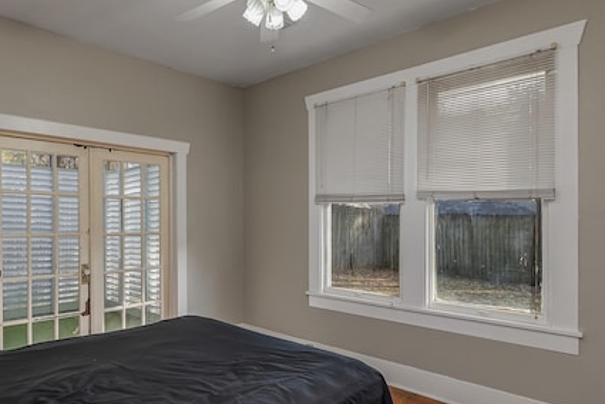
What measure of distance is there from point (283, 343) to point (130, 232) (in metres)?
2.09

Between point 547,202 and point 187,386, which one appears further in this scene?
point 547,202

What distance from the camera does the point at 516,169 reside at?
3.00m

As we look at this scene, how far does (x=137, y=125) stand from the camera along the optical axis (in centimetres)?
367

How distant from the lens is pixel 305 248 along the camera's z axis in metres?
4.06

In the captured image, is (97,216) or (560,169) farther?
(97,216)

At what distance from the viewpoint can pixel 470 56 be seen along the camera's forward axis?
10.5ft

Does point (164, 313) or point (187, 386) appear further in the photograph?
point (164, 313)

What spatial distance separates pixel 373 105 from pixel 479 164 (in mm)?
967

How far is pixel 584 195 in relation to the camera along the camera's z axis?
278 centimetres

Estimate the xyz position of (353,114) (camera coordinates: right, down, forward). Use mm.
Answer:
(406, -723, 3796)

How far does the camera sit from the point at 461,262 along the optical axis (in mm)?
3270

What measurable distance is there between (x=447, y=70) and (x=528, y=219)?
116 cm

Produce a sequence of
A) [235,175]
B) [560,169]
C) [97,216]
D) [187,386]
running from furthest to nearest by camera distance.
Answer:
[235,175]
[97,216]
[560,169]
[187,386]

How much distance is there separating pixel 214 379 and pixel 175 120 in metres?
2.88

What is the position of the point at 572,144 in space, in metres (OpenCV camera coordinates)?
(1.56, -0.32, 2.82)

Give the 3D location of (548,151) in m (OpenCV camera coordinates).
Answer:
(1.47, -0.29, 2.90)

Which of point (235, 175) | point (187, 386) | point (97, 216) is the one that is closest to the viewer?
point (187, 386)

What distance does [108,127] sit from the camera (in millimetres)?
3461

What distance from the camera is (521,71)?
3.02m

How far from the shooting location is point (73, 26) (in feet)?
10.1

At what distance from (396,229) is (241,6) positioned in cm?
201

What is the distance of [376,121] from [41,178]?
2.66 metres
